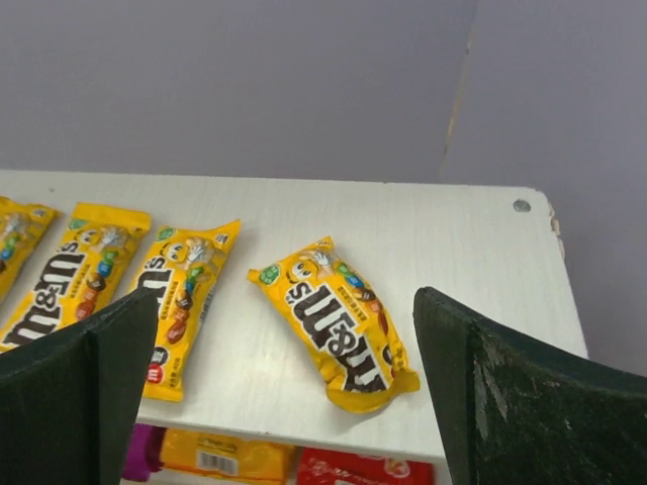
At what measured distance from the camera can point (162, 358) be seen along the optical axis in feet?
0.814

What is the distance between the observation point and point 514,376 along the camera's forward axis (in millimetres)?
86

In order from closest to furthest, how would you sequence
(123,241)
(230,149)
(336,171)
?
(123,241)
(230,149)
(336,171)

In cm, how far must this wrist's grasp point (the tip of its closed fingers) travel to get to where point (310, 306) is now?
10.9

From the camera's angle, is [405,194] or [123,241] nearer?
[123,241]

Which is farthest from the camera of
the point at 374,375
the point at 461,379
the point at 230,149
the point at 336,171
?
the point at 336,171

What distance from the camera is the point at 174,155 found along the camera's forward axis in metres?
0.593

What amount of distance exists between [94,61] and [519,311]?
1.605ft

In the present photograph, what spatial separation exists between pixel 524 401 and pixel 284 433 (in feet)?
0.601

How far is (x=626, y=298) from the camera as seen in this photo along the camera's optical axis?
41.2cm

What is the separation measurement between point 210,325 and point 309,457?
0.232 metres

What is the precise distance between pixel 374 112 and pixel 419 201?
33.0 centimetres

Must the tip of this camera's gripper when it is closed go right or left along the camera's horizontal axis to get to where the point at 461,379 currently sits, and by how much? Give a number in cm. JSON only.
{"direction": "right", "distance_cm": 4.7}

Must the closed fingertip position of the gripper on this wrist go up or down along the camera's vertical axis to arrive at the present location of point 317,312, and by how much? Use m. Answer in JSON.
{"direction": "down", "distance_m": 0.023}

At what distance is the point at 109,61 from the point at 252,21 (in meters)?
0.166

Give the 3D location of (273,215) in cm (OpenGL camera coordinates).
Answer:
(-3.9, 2.0, -33.5)

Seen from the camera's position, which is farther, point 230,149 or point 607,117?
point 230,149

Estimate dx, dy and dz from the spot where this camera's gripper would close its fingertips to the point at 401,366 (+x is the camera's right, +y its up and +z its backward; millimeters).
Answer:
(55, -50, -93)

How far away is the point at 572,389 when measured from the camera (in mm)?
69

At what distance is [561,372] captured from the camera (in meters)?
0.078

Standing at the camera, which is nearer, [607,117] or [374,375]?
[374,375]

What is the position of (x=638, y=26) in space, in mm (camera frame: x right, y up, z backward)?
(232, 160, -343)

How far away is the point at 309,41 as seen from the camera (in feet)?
1.724

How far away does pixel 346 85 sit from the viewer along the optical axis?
1.917 ft

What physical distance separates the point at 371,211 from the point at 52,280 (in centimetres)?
22.7

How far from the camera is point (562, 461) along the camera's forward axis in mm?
71

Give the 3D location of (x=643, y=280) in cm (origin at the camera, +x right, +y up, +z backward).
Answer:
(27.0, -3.2, -38.9)
